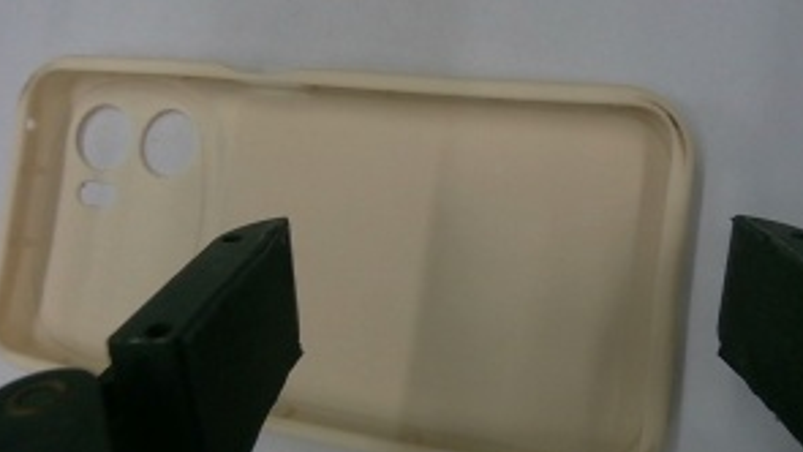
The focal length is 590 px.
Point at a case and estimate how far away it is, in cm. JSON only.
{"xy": [431, 251], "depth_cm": 13.9}
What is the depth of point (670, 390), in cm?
12.4
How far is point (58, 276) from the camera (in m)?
0.163
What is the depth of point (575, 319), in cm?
13.0
